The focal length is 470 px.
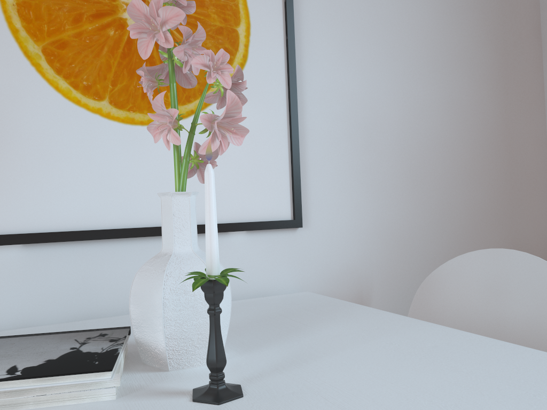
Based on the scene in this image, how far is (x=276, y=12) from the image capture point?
1215mm

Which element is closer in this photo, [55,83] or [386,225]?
[55,83]

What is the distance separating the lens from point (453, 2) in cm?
152

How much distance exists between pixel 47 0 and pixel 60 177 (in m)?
0.37

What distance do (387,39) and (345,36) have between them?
0.15 metres

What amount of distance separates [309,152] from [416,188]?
1.26ft

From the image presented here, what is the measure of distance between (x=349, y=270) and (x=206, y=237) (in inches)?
32.5

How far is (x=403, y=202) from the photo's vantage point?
139cm

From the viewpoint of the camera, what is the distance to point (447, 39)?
58.9 inches

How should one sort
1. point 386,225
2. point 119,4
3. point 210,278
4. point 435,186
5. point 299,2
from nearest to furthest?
point 210,278 → point 119,4 → point 299,2 → point 386,225 → point 435,186

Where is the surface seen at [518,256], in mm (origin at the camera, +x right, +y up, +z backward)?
(581, -127, -1059)

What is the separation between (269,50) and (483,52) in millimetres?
815

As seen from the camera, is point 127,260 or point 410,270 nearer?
point 127,260

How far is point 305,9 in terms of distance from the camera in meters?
1.27

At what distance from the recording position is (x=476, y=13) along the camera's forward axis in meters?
1.56

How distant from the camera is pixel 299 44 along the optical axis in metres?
1.25

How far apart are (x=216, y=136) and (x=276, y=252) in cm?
59

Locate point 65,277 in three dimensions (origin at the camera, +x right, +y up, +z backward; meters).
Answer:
(-0.40, -0.16, -0.98)

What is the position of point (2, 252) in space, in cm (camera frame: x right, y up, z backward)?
(-51, -10, -93)

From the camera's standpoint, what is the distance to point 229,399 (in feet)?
1.71

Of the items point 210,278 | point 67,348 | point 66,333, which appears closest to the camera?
point 210,278

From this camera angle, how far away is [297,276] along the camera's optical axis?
1.22 m

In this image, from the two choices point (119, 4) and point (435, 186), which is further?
point (435, 186)
